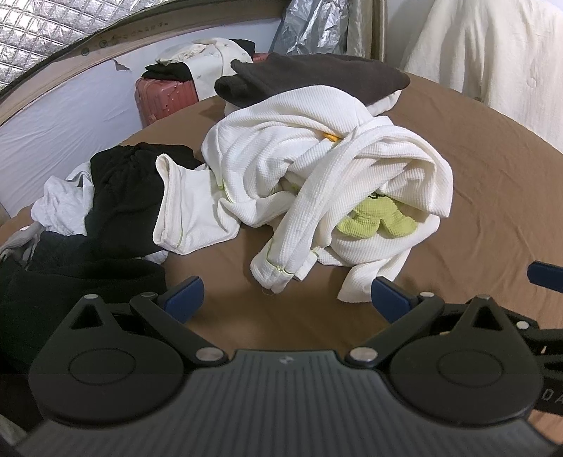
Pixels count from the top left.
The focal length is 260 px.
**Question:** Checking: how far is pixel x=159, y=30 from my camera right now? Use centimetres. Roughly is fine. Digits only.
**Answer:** 65

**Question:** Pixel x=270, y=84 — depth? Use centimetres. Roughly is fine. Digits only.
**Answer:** 41

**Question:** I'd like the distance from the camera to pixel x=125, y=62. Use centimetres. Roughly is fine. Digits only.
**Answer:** 65

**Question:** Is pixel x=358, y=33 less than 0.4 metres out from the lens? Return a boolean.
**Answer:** False

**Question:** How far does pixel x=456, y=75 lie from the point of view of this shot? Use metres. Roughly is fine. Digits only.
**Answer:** 0.74

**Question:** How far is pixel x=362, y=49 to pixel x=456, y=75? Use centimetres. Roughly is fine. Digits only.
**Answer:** 50

